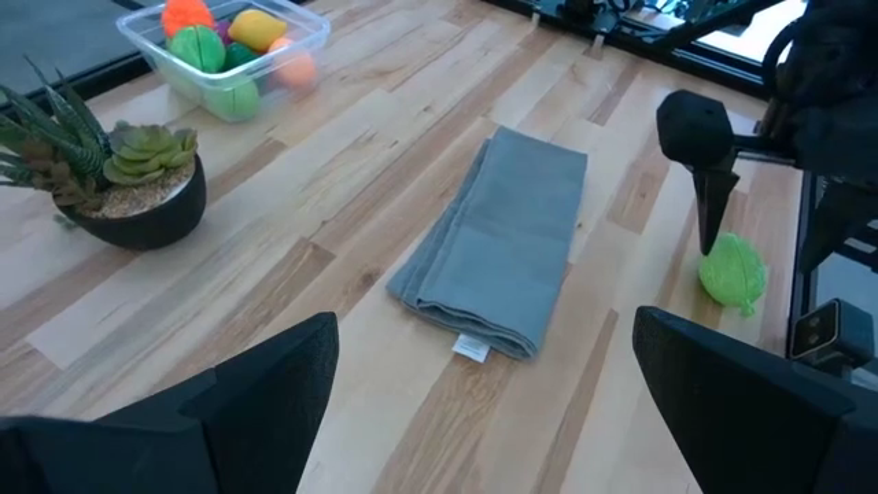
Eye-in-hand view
Operator: Suppose a robot drags the pale orange ball a little to the left. Relative to the image, is that toward the centre or away from the centre?
Robot: away from the centre
Operator: Which side should I shove the pale orange ball from, left or right, so it slides out of the frame across the more distant side edge?
Robot: left
